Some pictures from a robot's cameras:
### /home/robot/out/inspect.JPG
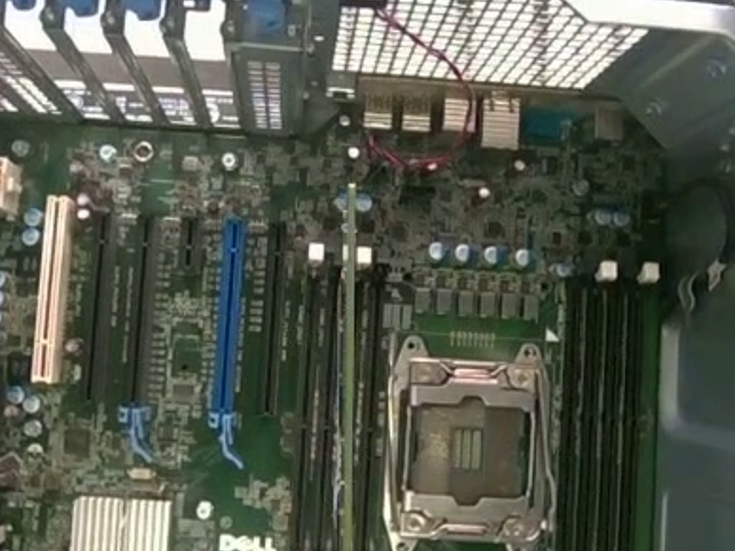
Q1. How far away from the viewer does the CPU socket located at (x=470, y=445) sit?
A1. 352 mm

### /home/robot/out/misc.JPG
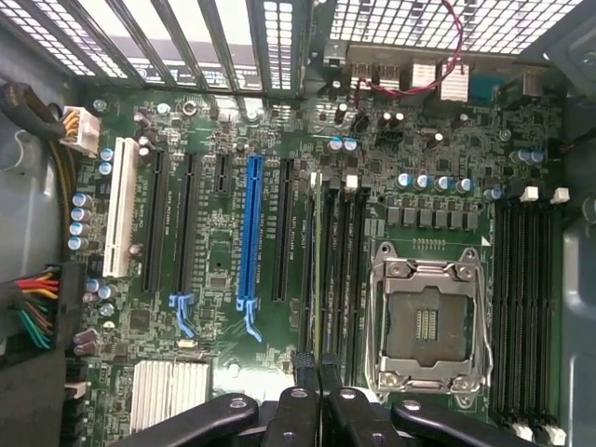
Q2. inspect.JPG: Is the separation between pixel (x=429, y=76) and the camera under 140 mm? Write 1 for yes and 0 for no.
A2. 0

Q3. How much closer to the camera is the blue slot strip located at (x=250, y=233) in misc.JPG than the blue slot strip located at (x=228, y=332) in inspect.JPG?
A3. 110 mm

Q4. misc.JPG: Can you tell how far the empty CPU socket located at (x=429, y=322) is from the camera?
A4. 234 mm

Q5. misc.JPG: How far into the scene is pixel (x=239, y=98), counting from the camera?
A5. 243 mm

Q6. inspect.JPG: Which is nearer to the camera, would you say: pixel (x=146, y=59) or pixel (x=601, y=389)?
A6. pixel (x=146, y=59)

